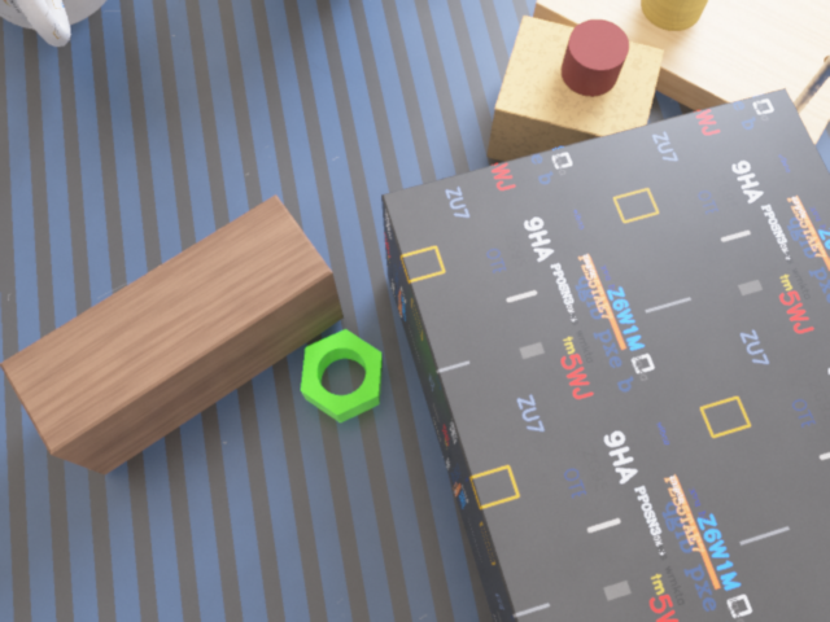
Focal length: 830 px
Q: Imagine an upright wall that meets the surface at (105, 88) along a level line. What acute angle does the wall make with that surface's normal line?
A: Approx. 0°
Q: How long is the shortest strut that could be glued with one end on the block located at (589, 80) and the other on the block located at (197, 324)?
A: Approx. 10.1 cm
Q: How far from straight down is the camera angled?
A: Approx. 19°
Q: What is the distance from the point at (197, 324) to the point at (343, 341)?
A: Approx. 6.5 cm
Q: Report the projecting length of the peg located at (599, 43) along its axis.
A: Approx. 2.0 cm
